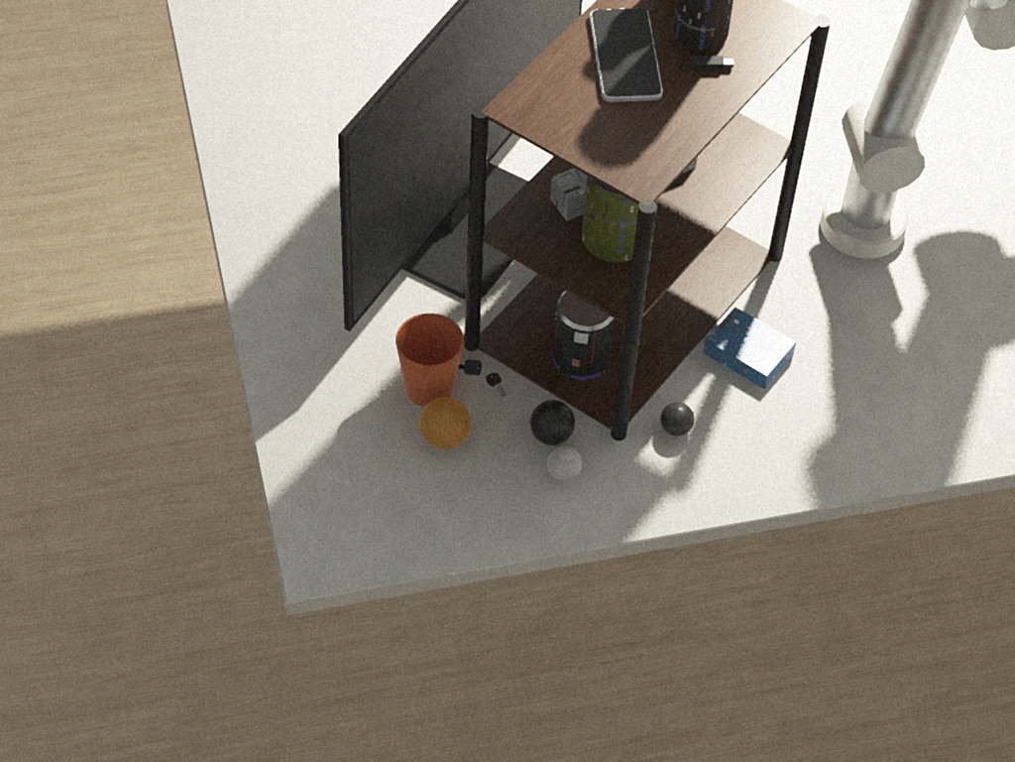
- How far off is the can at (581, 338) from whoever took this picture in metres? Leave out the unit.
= 2.85
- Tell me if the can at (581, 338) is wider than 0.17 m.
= no
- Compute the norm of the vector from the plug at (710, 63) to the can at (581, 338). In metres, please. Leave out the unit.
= 0.40
